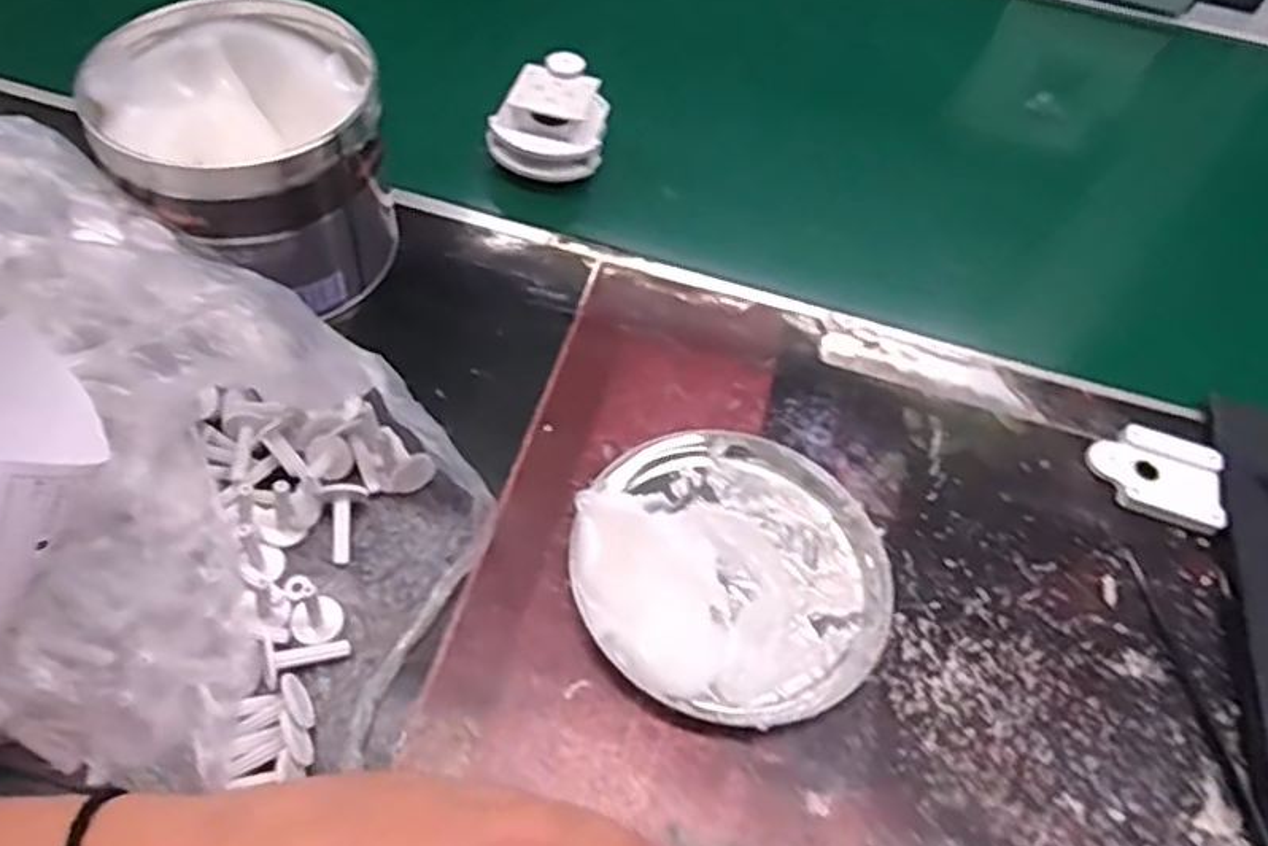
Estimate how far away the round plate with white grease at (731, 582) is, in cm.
37.4
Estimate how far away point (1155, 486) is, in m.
0.414
